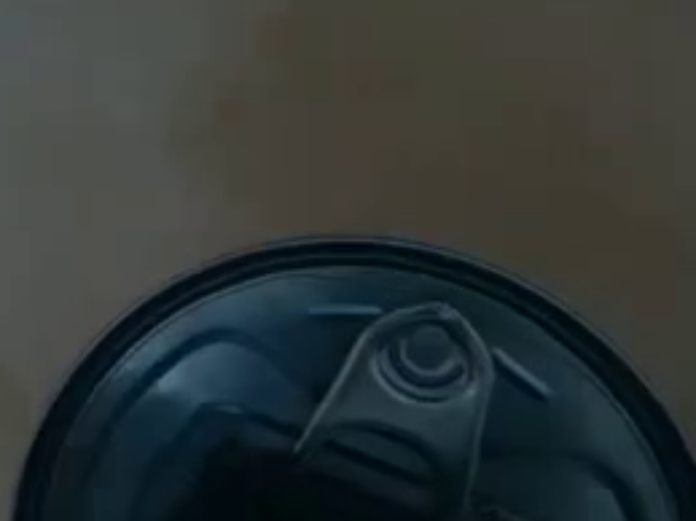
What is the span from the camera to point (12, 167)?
137 mm

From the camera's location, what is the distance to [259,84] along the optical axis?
13.5 centimetres

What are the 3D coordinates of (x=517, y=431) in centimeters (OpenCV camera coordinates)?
(2.2, 2.3, 12.4)

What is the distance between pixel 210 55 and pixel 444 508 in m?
0.07

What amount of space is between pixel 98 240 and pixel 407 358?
2.03 inches

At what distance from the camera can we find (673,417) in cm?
13.0

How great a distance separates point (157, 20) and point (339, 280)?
0.05 m

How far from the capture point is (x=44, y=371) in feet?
0.44

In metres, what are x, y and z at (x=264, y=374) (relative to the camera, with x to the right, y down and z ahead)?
(-0.012, 0.016, 0.125)

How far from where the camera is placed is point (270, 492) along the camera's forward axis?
3.48 inches

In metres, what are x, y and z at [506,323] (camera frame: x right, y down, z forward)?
(0.021, 0.009, 0.127)

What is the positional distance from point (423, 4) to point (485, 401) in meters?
0.06

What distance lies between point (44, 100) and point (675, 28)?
3.63 inches

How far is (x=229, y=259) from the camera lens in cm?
13.4

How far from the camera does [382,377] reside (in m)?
0.12

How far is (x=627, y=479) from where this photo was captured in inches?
4.86

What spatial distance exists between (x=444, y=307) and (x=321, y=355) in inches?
0.72

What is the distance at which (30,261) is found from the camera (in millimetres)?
136
